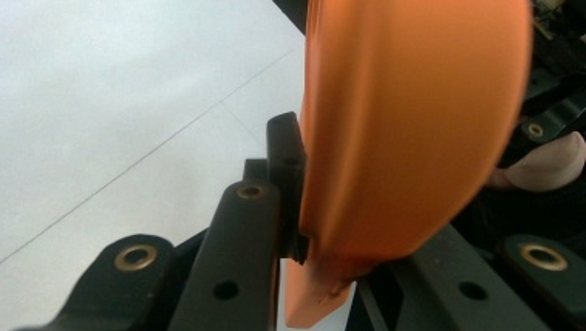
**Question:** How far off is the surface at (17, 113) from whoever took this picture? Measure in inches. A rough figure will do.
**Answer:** about 7in

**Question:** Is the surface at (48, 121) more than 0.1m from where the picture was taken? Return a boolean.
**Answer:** true

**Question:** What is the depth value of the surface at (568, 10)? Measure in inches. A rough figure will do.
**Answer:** about 6in

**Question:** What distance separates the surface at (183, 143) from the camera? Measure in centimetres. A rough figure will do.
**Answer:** about 25cm

